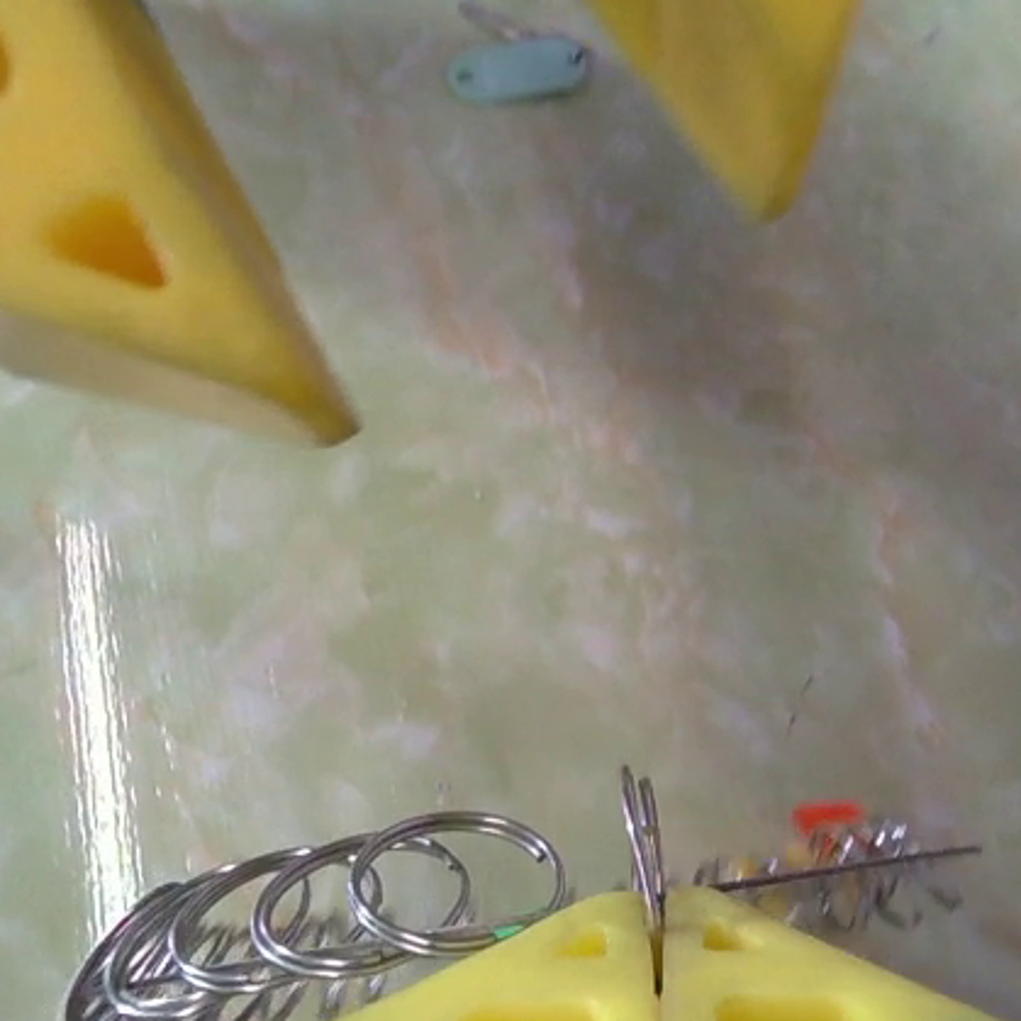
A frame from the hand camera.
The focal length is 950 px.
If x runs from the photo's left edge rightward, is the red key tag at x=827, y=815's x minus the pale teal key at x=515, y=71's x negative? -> no
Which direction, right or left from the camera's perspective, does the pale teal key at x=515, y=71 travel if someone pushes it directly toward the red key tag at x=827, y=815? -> right
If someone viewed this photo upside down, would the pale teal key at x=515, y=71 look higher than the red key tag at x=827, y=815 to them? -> no
